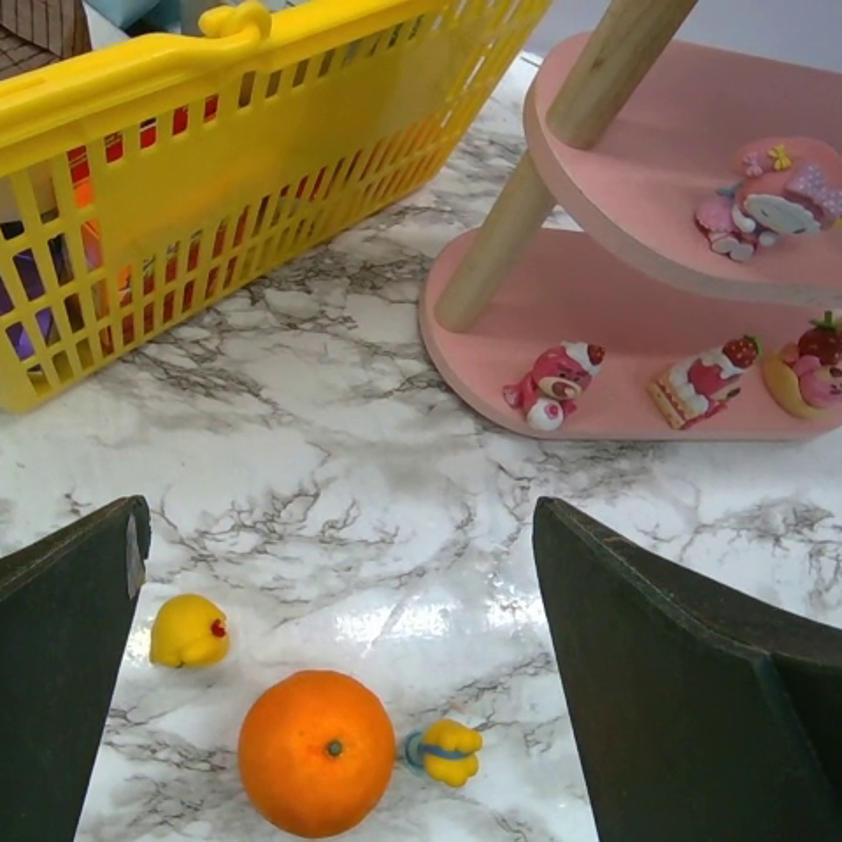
In a Ken Burns effect going from the yellow toy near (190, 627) to the orange ball, does the view drift left or right?
right
If something were placed exactly halfway between the yellow toy and the orange ball, would it appear to the left of the yellow toy?
no
